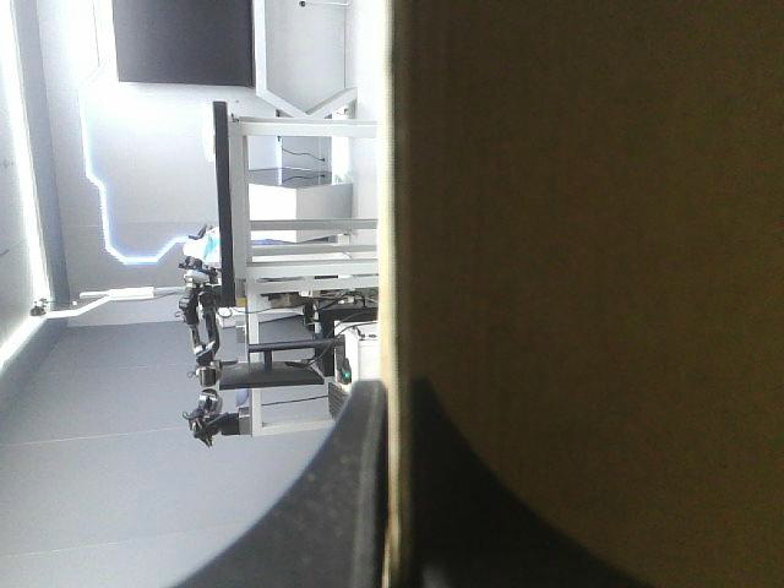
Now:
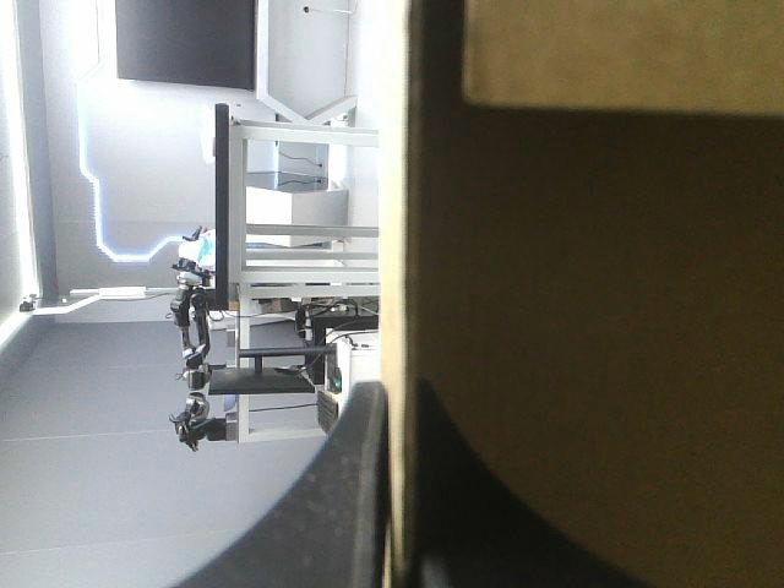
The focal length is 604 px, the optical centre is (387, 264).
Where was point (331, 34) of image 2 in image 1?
[328, 28]
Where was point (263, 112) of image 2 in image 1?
[264, 108]
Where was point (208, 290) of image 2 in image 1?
[216, 288]
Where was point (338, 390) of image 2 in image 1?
[348, 380]
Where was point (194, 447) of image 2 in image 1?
[208, 443]
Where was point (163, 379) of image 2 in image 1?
[175, 377]
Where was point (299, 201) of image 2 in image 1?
[304, 196]
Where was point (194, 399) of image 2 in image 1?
[206, 396]
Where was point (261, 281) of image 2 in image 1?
[269, 276]
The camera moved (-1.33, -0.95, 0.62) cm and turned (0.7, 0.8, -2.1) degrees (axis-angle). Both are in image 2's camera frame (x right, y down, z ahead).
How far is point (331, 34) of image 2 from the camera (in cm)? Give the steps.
In image 1: (328, 28)
Lens distortion: small
Without the rotation = (328, 28) rotated by (-0.7, -0.8, 2.1) degrees = (328, 34)
Shift in x = 328 - 331 = -3 px, too small to triangulate
Estimated depth ≈ 480.2 cm
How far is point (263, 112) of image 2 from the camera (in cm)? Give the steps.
In image 1: (264, 108)
Lens distortion: small
Without the rotation = (264, 108) rotated by (-0.7, -0.8, 2.1) degrees = (261, 111)
Shift in x = 261 - 263 = -2 px, too small to triangulate
Estimated depth ≈ 487.2 cm
